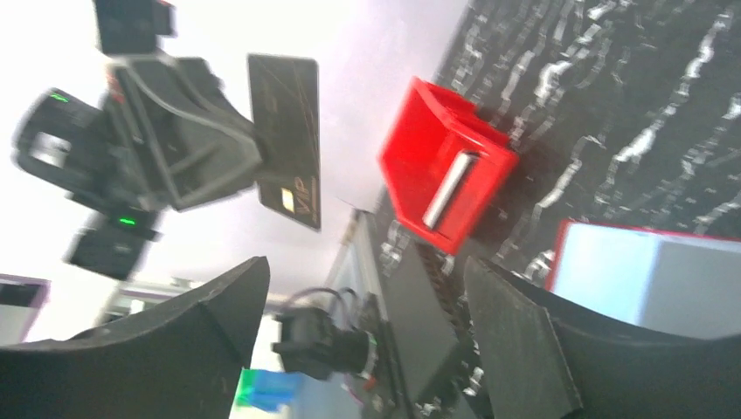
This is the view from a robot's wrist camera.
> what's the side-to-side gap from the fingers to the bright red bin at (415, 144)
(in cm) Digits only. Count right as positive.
6.5
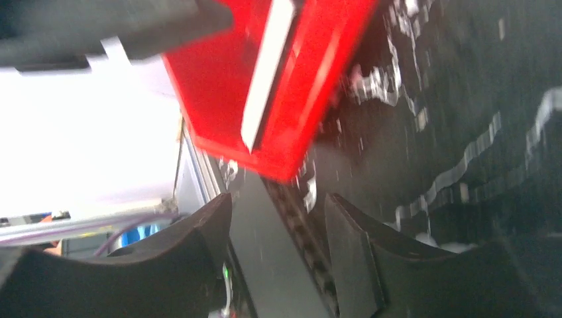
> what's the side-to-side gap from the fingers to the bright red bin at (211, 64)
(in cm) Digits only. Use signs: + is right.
-5.1
